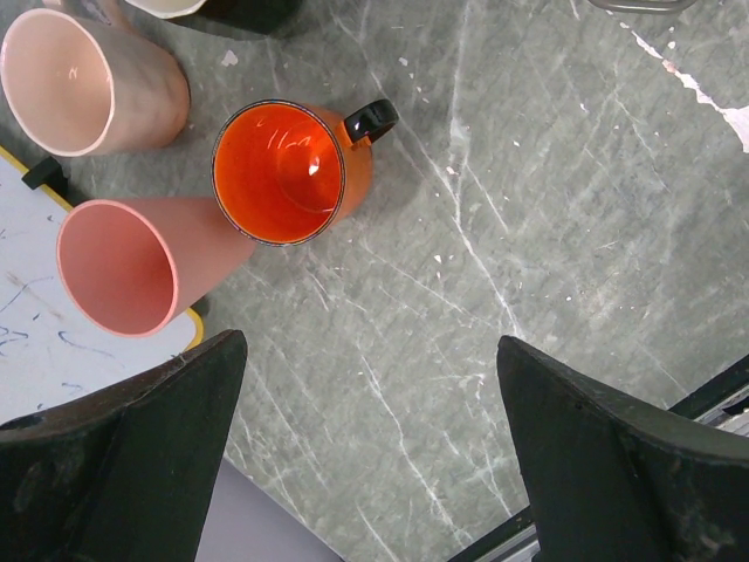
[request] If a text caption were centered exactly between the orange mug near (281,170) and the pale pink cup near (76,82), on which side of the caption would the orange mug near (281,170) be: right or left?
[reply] right
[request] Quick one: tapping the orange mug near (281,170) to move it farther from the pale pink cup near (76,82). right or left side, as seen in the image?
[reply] left
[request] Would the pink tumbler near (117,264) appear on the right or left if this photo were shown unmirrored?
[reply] left
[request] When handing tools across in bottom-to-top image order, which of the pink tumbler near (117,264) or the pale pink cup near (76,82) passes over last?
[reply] the pale pink cup
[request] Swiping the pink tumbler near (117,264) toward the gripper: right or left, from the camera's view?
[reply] right
